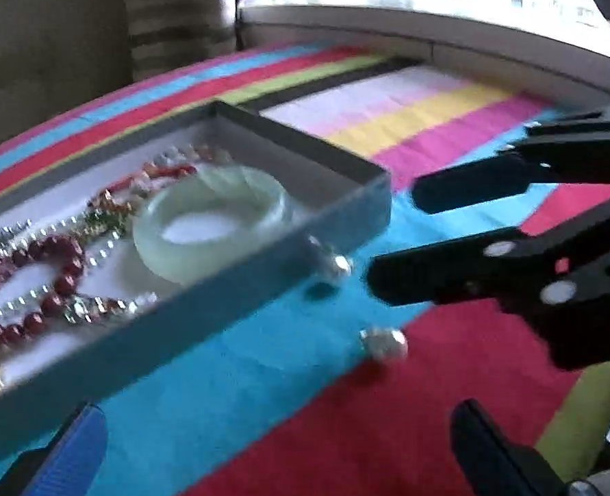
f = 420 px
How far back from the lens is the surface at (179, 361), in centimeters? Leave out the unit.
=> 15.2
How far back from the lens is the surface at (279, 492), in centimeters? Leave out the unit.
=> 11.1
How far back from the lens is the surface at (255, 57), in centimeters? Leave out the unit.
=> 55.5
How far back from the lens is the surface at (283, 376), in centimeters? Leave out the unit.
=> 14.5
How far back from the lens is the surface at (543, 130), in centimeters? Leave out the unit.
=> 16.9
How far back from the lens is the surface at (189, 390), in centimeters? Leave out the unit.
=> 14.2
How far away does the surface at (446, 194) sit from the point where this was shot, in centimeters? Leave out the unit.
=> 18.2
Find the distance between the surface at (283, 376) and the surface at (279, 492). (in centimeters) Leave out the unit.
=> 4.4
